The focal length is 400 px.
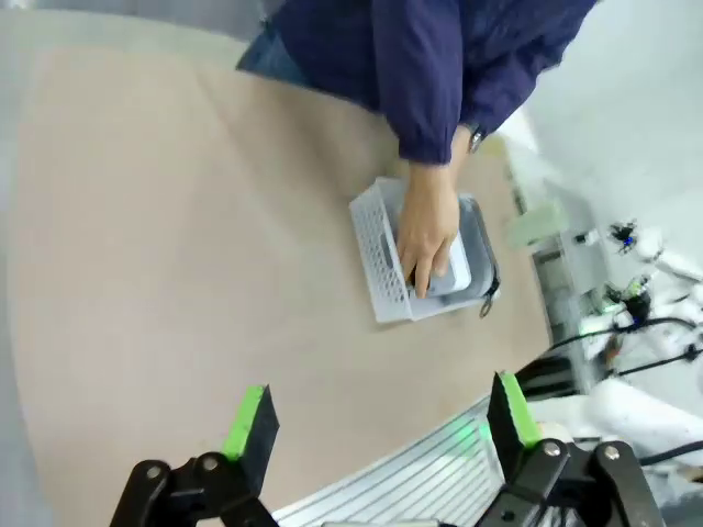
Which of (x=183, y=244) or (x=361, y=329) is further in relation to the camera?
(x=361, y=329)

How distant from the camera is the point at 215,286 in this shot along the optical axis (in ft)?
1.417

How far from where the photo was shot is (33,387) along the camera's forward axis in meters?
0.267

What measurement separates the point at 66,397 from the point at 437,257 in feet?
1.561

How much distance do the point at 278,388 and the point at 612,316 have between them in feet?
7.003

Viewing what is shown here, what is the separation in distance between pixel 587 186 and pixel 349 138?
9.793ft

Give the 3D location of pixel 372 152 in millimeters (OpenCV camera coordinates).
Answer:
(39, -213, 702)

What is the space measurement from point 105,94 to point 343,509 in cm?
72.5

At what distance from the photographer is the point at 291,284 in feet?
1.657

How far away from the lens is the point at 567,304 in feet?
6.293

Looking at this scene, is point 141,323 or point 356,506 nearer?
point 141,323

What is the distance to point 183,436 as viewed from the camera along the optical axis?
355 mm

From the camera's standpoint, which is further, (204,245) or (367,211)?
(367,211)

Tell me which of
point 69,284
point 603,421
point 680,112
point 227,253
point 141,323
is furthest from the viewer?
point 680,112

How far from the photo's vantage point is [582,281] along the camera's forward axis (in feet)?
6.153

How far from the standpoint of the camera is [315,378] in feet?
1.606

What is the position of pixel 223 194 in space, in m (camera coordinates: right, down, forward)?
(-0.159, -0.092, 0.472)

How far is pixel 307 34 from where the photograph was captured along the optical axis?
61.4 cm

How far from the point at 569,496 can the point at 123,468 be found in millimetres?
371

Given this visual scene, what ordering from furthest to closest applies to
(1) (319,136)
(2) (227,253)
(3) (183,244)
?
(1) (319,136) > (2) (227,253) > (3) (183,244)

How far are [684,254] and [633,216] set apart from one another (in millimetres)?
533

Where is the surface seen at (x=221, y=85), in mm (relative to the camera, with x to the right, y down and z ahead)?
(-187, -265, 511)

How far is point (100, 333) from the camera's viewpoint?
33.0 cm
